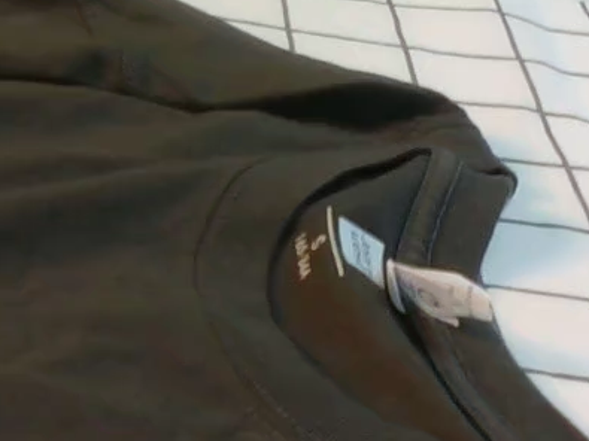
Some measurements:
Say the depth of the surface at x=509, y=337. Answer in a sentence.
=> Along the camera's viewing axis, the surface at x=509, y=337 is 40.7 cm out.
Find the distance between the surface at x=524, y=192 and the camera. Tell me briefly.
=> The depth at the surface at x=524, y=192 is 47.9 cm.
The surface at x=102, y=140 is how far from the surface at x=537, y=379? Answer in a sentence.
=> Going straight from the surface at x=537, y=379 to the surface at x=102, y=140 covers 16.1 cm.
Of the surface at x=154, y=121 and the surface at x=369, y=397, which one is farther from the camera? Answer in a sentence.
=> Given the surface at x=369, y=397 and the surface at x=154, y=121, the farther one from the lens is the surface at x=154, y=121.
